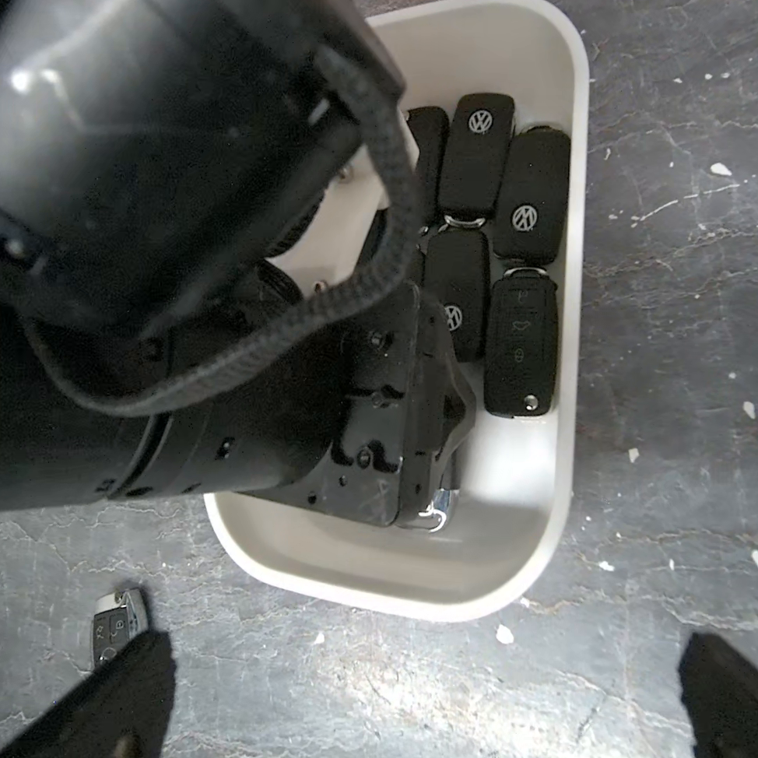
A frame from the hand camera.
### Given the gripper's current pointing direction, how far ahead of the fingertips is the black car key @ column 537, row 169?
8.2 inches

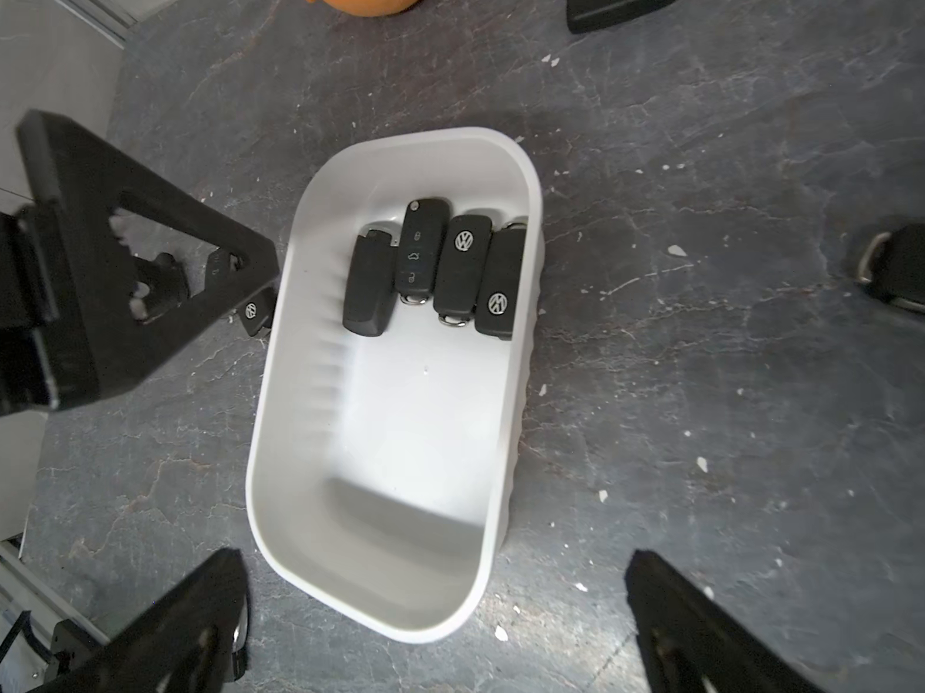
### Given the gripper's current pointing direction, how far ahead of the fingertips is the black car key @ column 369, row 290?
8.0 inches

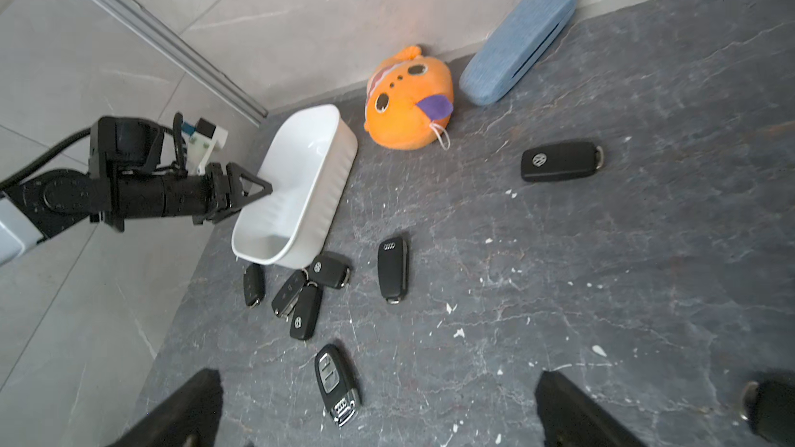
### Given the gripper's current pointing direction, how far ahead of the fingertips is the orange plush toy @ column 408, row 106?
12.1 inches

